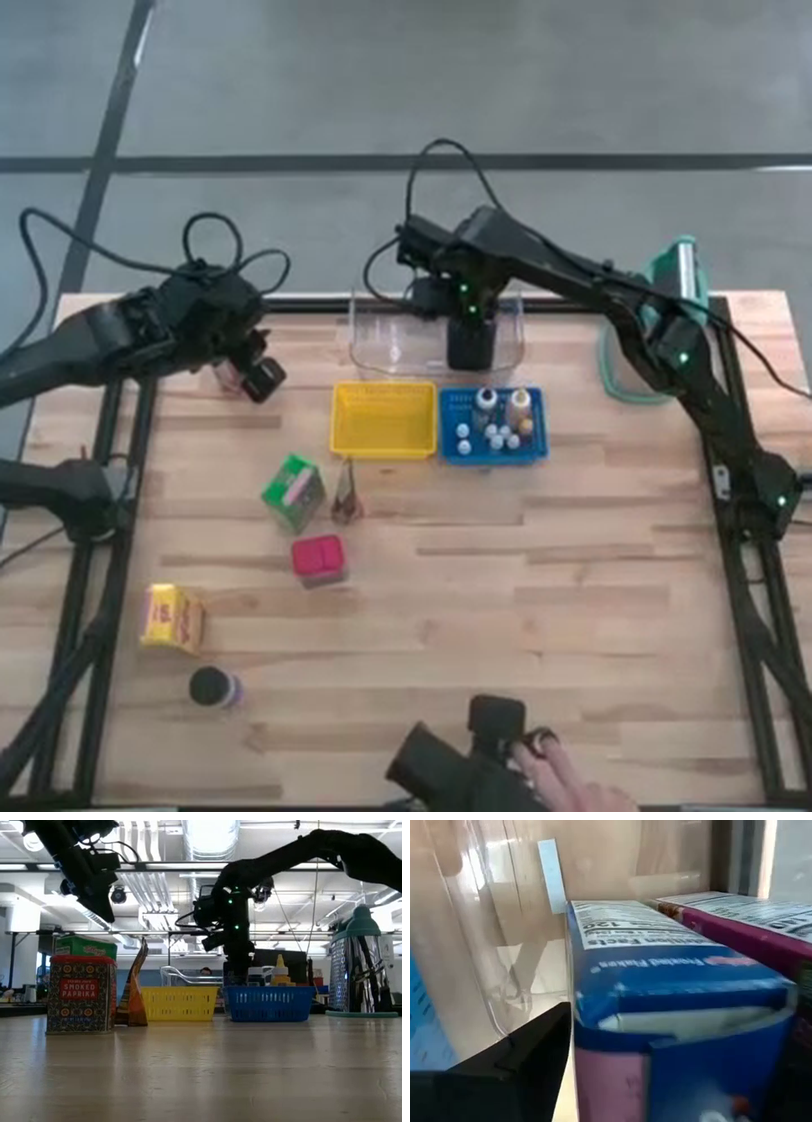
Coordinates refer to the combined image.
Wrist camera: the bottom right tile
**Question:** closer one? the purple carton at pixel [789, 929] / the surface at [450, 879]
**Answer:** purple carton at pixel [789, 929]

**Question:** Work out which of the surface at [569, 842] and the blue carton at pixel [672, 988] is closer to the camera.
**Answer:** blue carton at pixel [672, 988]

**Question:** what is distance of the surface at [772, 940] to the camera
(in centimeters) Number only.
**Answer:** 7.4

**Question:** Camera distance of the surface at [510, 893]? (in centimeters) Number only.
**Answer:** 15.4

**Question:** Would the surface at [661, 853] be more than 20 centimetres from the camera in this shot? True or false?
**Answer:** false

